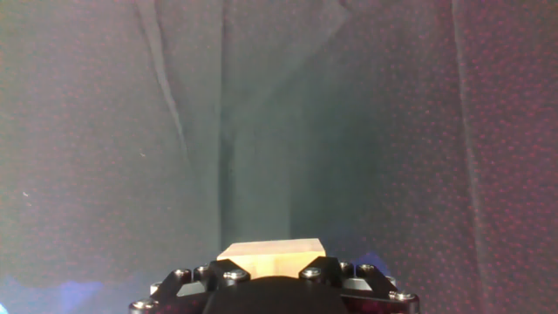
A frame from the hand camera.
In this image, the depth of the point at 398,102 is roughly 14 inches.
The point at 499,51 sits 14 inches from the camera.
The distance between the lens and the point at 342,195 is 13 inches.
The distance of the point at 356,114 from the point at 9,95 is about 12 inches.
